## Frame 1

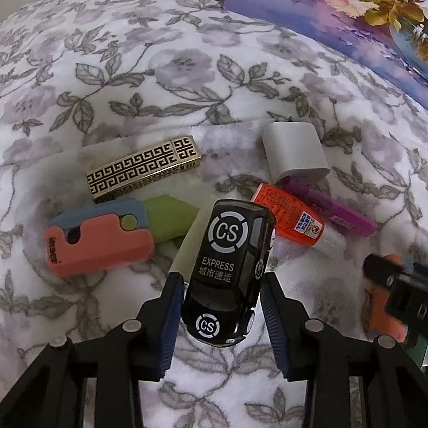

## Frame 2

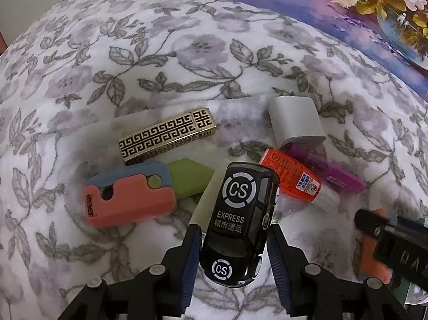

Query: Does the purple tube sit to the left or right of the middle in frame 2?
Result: Right.
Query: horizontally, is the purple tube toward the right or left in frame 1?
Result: Right.
